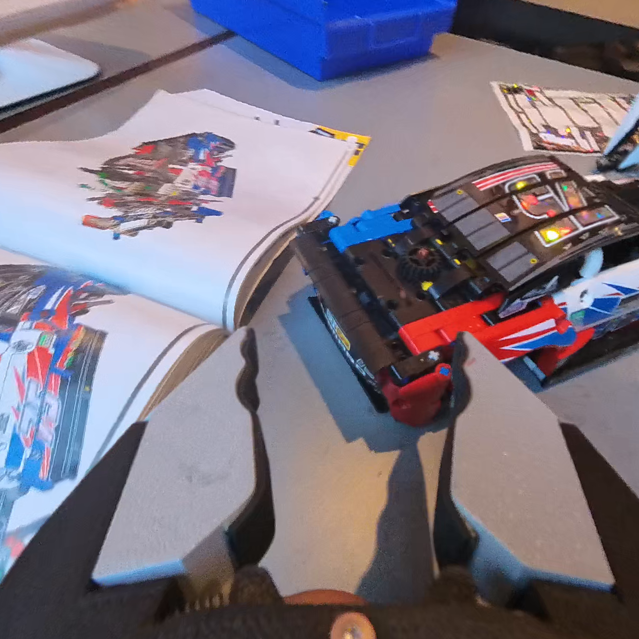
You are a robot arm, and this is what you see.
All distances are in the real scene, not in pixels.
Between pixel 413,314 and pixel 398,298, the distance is 11 mm.
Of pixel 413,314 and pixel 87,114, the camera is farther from pixel 87,114.
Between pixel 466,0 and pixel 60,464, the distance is 726 mm.
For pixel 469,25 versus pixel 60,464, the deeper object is pixel 469,25.
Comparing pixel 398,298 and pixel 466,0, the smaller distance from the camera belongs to pixel 398,298.
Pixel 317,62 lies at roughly 448 mm from the camera.
